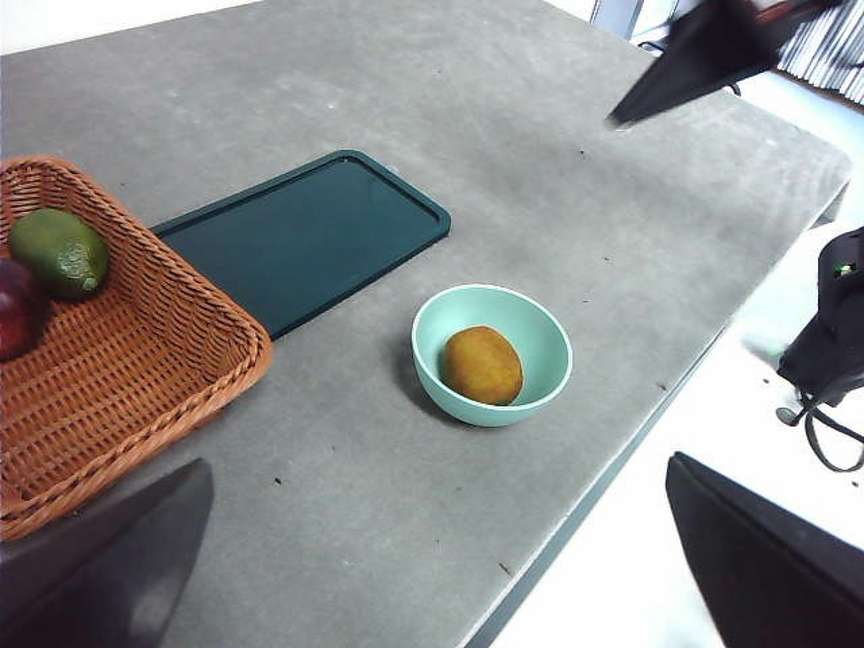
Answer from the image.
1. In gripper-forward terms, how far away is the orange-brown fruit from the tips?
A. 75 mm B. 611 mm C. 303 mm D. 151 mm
C.
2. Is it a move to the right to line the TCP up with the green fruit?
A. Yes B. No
B.
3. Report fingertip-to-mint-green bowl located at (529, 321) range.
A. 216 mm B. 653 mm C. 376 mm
C.
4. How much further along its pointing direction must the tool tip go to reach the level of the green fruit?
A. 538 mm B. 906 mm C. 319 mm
C.
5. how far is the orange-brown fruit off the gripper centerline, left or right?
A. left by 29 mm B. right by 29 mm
B.
